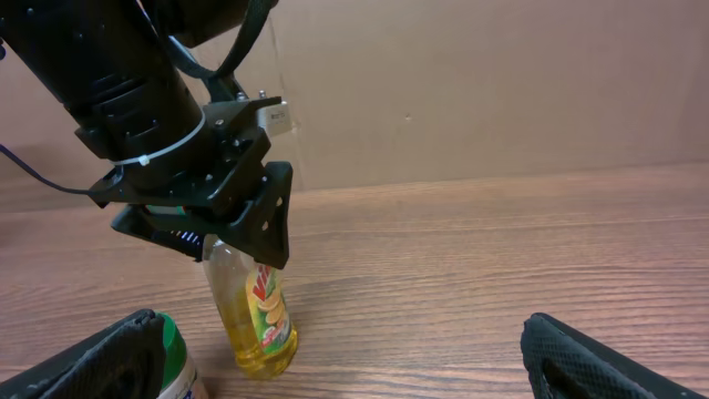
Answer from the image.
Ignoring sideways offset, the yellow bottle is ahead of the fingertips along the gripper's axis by 5.7 inches.
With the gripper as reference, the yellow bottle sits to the left.
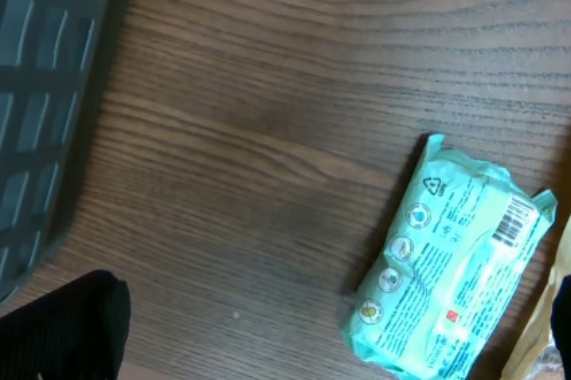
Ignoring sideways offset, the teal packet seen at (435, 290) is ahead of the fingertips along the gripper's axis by 3.9 inches.
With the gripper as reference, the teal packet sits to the right.
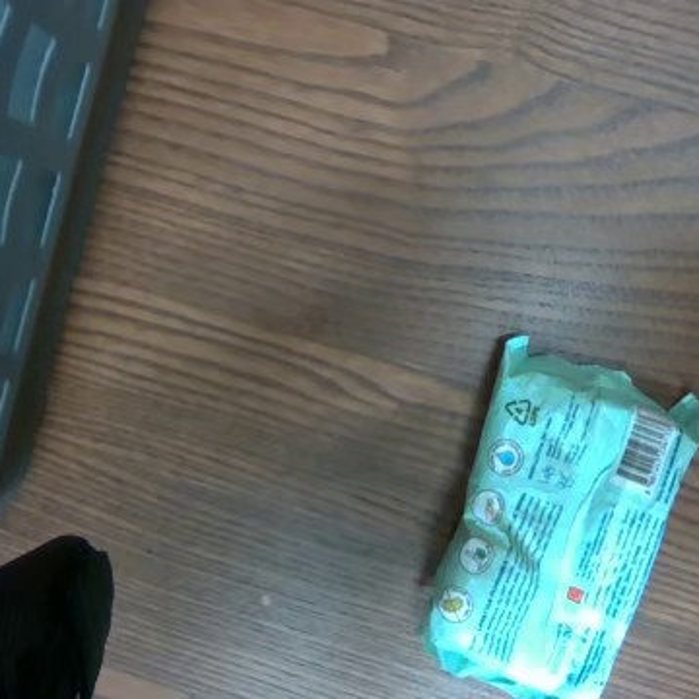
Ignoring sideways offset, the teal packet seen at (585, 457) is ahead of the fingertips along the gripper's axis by 4.5 inches.
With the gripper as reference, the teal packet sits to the right.
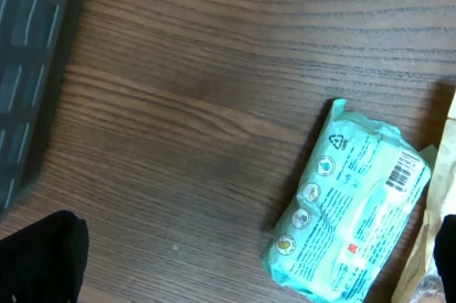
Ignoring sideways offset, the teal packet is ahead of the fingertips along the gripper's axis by 3.9 inches.
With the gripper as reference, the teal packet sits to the right.
